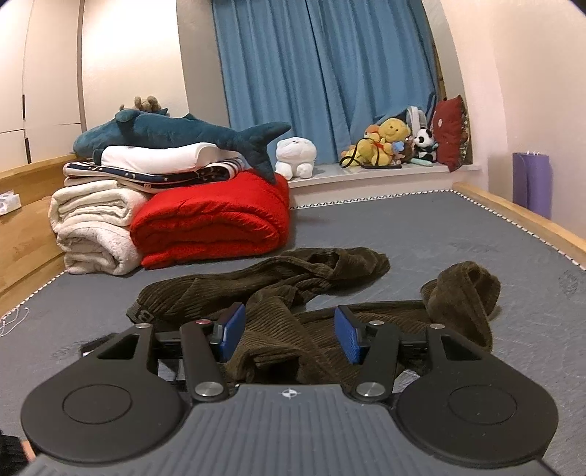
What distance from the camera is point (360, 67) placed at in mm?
1615

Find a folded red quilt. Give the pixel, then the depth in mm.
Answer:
[212,219], 861 mm

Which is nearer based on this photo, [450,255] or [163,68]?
[450,255]

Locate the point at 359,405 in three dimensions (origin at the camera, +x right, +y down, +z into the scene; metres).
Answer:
(0.015, 0.036, 0.052)

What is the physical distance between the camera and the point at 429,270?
0.633 m

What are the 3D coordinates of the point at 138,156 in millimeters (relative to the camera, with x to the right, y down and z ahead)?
(-659, -386, 979)

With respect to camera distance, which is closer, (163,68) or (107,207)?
(107,207)

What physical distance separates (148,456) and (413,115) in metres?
1.853

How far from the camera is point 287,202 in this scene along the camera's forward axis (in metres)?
1.133

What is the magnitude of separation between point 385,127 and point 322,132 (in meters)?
0.588

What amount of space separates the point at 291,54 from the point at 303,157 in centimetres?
99.7

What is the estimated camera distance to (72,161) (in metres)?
1.118

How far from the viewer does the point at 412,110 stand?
4.811ft

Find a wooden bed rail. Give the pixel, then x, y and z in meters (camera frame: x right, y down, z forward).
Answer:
[513,208], at (0.822, -0.142, 0.766)

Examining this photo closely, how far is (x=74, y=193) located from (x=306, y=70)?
1.714 meters

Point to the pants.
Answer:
(293,278)

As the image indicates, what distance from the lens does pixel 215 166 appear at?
961 millimetres

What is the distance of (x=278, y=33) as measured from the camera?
1620mm

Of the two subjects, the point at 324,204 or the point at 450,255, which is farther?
the point at 324,204

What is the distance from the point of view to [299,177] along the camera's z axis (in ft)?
4.566

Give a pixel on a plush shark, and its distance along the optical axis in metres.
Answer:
(164, 133), 1.031 metres
